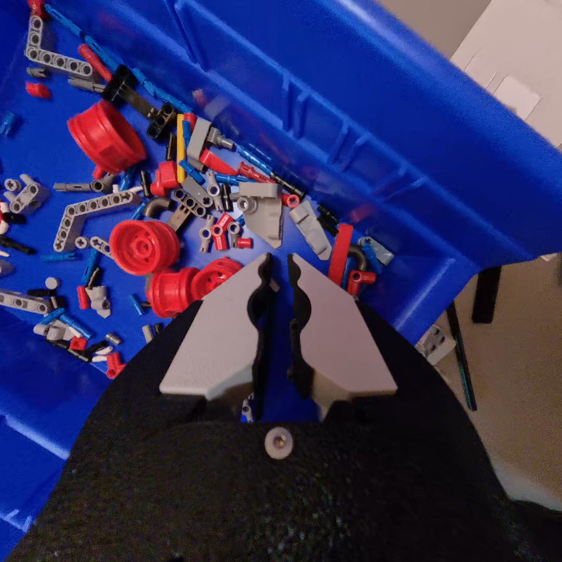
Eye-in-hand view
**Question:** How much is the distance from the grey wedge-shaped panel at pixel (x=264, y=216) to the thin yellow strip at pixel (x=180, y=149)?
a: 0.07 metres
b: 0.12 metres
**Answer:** a

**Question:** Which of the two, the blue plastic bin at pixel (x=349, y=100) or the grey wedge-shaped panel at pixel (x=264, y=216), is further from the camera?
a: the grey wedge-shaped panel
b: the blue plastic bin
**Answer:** a

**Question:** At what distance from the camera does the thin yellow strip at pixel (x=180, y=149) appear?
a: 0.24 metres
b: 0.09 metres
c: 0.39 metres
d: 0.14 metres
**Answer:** d

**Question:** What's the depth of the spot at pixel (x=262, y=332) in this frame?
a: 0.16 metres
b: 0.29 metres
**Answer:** a

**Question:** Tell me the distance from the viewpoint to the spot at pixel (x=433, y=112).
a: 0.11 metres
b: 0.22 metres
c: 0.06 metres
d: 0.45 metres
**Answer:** c

